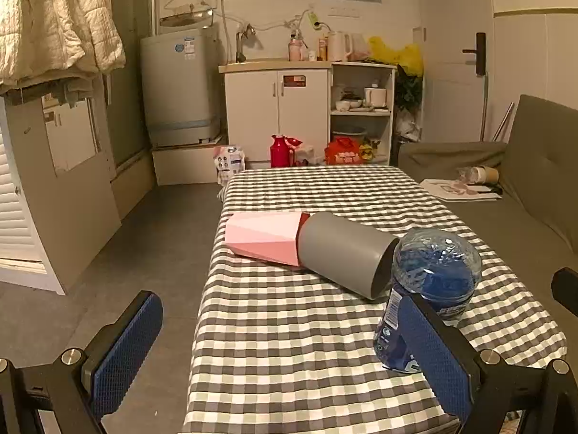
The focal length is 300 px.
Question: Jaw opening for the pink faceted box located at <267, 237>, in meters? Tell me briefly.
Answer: The pink faceted box located at <267, 237> has a width of 0.056 meters.

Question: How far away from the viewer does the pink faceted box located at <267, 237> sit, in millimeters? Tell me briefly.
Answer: Along the camera's viewing axis, the pink faceted box located at <267, 237> is 329 millimeters out.

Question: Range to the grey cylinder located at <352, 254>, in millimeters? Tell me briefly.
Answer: The z-distance from the camera to the grey cylinder located at <352, 254> is 278 millimeters.

